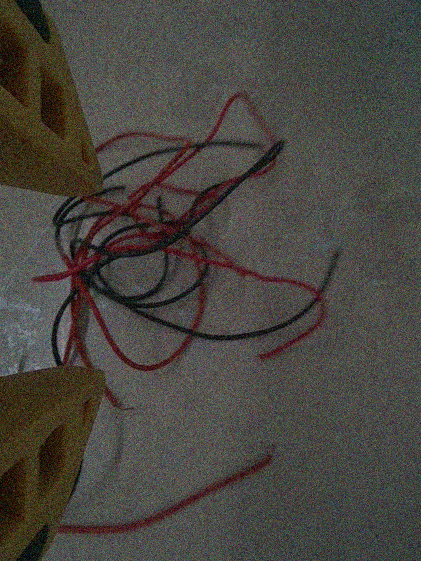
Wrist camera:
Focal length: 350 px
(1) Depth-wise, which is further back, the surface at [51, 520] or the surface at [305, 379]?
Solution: surface at [305, 379]
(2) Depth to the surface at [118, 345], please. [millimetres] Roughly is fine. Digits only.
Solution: 221
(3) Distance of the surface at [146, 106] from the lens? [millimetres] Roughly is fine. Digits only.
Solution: 291
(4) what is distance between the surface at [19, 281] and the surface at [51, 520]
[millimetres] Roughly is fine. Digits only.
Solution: 205
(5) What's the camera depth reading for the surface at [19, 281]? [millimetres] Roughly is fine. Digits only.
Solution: 237
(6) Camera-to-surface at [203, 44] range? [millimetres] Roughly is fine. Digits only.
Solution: 316
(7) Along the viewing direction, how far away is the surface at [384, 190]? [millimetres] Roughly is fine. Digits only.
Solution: 258
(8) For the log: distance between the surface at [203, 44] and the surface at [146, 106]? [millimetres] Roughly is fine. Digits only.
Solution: 88
